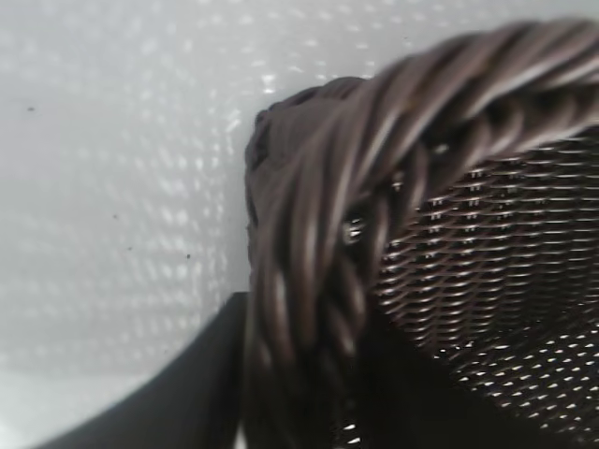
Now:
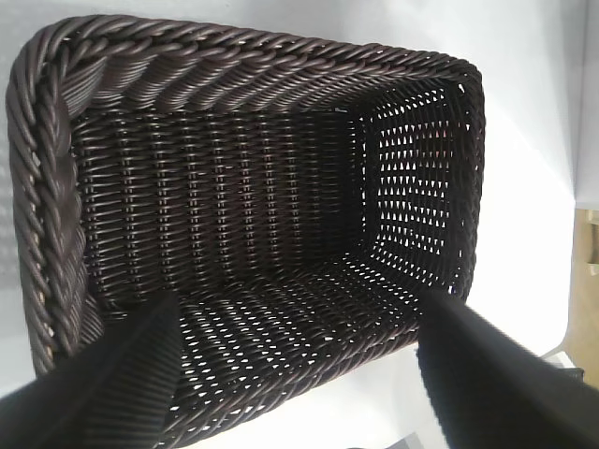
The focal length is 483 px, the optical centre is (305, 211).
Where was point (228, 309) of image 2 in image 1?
hidden
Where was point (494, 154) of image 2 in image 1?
out of view
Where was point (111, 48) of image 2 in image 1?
[528, 132]
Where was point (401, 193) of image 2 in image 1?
out of view
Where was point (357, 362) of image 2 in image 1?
out of view
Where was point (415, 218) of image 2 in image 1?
out of view
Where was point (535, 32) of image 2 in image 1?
out of view
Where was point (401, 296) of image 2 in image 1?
out of view
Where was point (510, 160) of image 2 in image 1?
out of view
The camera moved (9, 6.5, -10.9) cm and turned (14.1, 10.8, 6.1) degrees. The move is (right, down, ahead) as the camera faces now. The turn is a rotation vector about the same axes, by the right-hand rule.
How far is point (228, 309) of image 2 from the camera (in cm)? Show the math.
Match in image 1: hidden, so can't triangulate
Depth by eye ≈ 32.2 cm
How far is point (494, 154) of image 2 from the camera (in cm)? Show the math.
Match in image 1: out of view, so can't triangulate
Depth by eye ≈ 57.1 cm
